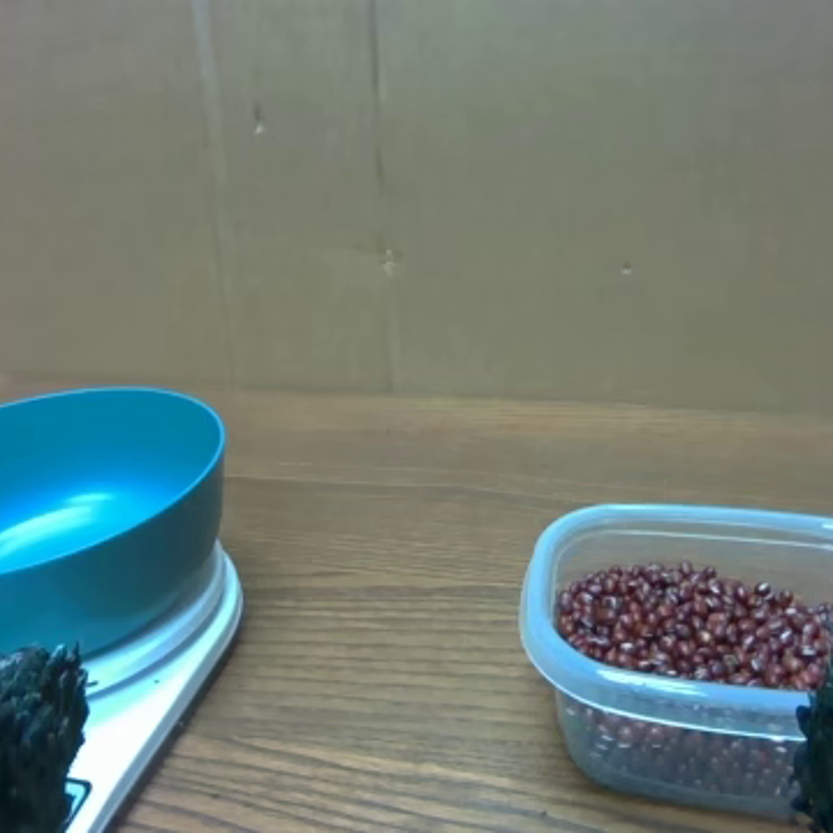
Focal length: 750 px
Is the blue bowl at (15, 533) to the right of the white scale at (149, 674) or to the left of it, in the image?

left

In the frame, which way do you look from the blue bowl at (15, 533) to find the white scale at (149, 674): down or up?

down

